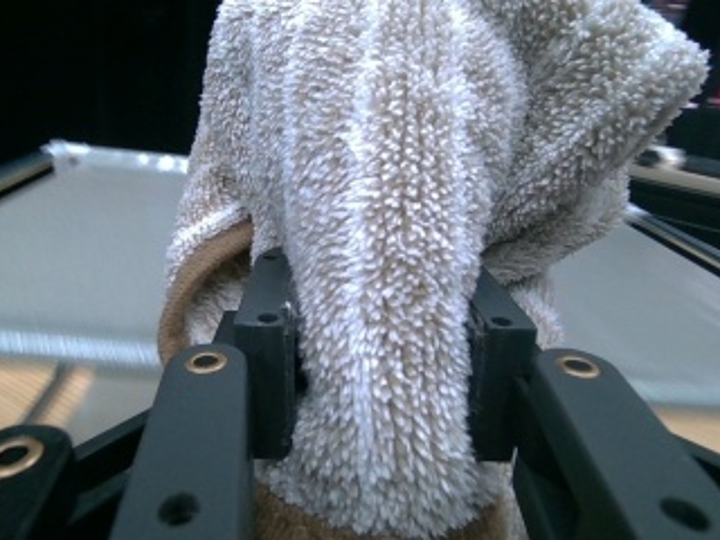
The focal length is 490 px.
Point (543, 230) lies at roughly 4.0 inches from the camera.
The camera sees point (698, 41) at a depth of 55.2 inches.
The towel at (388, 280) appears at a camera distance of 3.0 inches.
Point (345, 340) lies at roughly 3.0 inches from the camera.
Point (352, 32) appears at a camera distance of 3.4 inches.
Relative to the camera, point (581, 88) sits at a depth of 3.4 inches.
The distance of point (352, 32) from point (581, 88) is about 1.6 inches.
